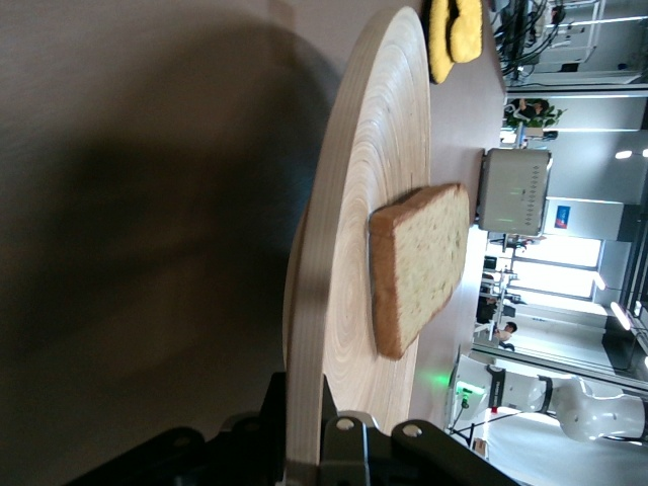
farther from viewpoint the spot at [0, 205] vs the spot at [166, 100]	the spot at [166, 100]
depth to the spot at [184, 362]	6 inches
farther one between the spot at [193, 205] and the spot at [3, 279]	the spot at [193, 205]
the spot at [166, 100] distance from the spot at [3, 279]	3 inches
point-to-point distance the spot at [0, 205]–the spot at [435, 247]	10 inches
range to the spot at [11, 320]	4 inches
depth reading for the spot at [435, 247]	11 inches
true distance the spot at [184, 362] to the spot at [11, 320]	3 inches
